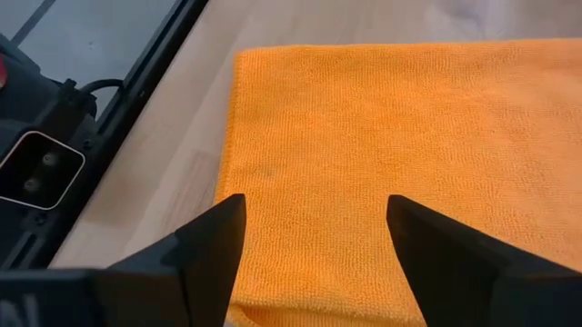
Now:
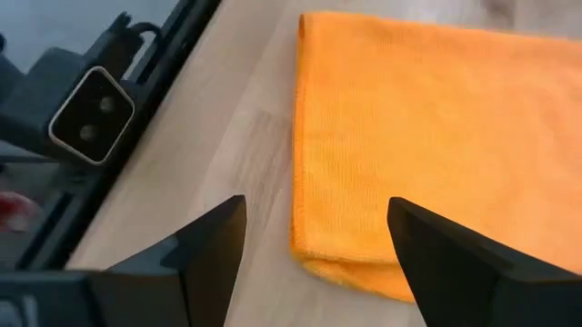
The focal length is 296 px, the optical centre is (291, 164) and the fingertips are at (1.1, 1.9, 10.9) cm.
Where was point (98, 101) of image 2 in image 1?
[40, 157]
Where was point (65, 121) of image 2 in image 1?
[5, 178]
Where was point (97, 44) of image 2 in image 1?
[44, 108]
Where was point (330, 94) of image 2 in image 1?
[259, 130]
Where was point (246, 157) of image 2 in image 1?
[181, 194]
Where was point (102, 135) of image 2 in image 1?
[53, 185]
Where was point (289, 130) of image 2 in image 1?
[218, 167]
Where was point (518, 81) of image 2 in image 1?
[475, 95]
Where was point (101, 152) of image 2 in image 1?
[51, 199]
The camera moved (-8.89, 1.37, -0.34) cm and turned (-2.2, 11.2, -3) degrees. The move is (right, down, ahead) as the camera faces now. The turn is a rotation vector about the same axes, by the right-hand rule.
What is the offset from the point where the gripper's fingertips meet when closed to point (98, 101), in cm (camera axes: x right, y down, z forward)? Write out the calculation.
Same point in image 1: (40, 157)
Lens distortion: small
With the camera's turn undone = (40, 157) rotated by (2.2, -11.2, 3) degrees = (-81, 125)
Shift in x = -81 − 98 = -179 px
Pixels from centre = -81 − 291 = -372 px
Depth = (focal length × move right − pixels from centre × move ahead) / shift = (296 × (-8.89) − (-372) × (-0.34)) / (-179) = (-2631.44 − 126.48) / (-179) = -2757.92 / (-179) = 15.4 cm
Right of the camera ≈ -10.2 cm
Down from the camera ≈ -3.3 cm
Offset = (right, down, depth) − fingertips = (-10.2, -3.3, 15.4) − (1.1, 1.9, 10.9) = (-11.3, -5.2, 4.5) cm
Between the fingers? no
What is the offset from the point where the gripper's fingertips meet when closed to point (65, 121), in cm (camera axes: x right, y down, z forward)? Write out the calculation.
Same point in image 1: (5, 178)
Lens distortion: small
With the camera's turn undone = (5, 178) rotated by (2.2, -11.2, 3) degrees = (-135, 148)
Shift in x = -135 − 65 = -200 px
Pixels from centre = -135 − 291 = -426 px
Depth = (focal length × move right − pixels from centre × move ahead) / shift = (296 × (-8.89) − (-426) × (-0.34)) / (-200) = (-2631.44 − 144.84) / (-200) = -2776.28 / (-200) = 13.9 cm
Right of the camera ≈ -10.8 cm
Down from the camera ≈ -2.0 cm
Offset = (right, down, depth) − fingertips = (-10.8, -2.0, 13.9) − (1.1, 1.9, 10.9) = (-11.9, -3.9, 3.0) cm
Between the fingers? no
